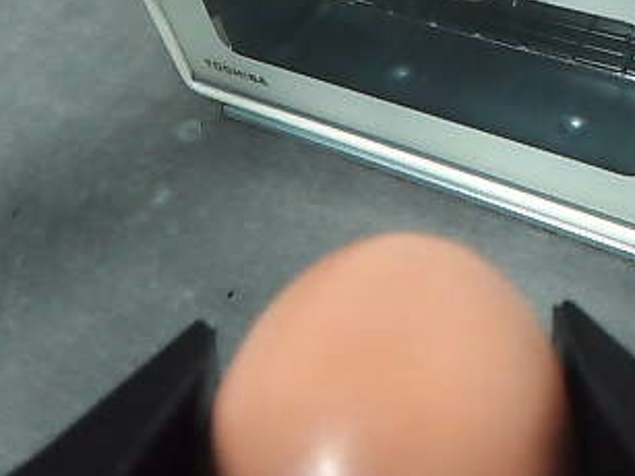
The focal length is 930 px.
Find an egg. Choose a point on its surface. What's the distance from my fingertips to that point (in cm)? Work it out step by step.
Where the fingertips would meet: at (383, 343), depth ≈ 12.3 cm
Egg: at (389, 462), depth ≈ 8.9 cm
Forward = object depth - fingertip depth = 8.9 - 12.3 = -3.4 cm
Right of the fingertips ≈ 0.0 cm
Down from the fingertips ≈ 0.3 cm
Straight-line distance = √(forward² + right² + down²) = √((-3.4)² + 0.0² + 0.3²) = 3.4 cm
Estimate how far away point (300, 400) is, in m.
0.094
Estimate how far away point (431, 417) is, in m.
0.092
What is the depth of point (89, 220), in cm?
50.6
